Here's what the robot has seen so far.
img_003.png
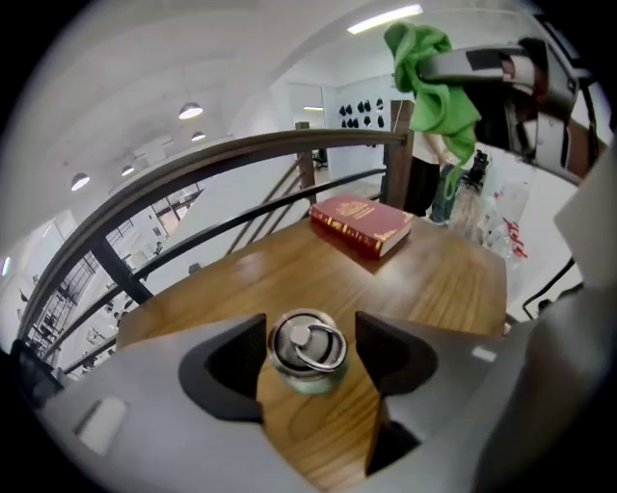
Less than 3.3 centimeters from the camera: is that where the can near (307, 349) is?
no
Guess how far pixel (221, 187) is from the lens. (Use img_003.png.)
Measured from the camera, pixel (221, 187) is 151.0 centimeters away.
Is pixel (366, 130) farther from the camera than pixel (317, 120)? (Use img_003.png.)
no
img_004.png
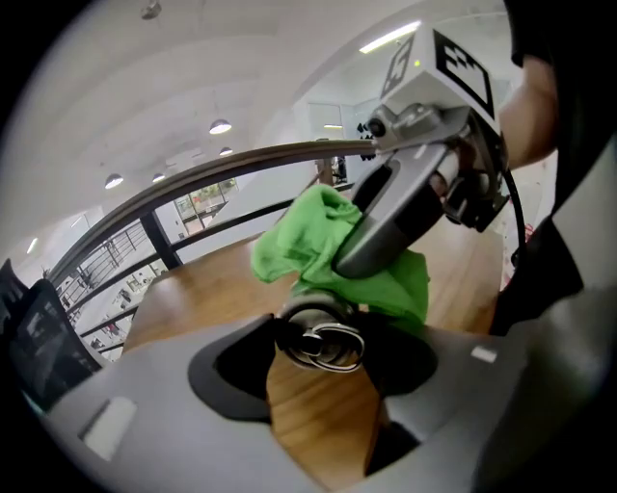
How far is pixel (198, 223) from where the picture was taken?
The depth of pixel (198, 223) is 451.7 centimeters.
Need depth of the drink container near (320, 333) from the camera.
The estimated depth of the drink container near (320, 333) from the camera is 6.0 centimeters.
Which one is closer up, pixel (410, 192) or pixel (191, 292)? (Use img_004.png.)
Of pixel (410, 192) and pixel (191, 292), nearest the camera position is pixel (410, 192).
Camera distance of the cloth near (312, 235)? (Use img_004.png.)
From the lens, the cloth near (312, 235) is about 9.9 centimeters away.
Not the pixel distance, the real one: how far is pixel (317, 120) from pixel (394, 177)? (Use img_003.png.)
distance from pixel (317, 120) to pixel (394, 177) is roughly 304.1 centimeters
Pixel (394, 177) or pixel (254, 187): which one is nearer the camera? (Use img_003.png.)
Weighing pixel (394, 177) against pixel (254, 187) for camera distance, the nearer is pixel (394, 177).
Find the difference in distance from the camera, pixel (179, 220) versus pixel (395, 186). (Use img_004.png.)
Depth-wise, pixel (179, 220) exceeds pixel (395, 186) by 416.6 centimeters.
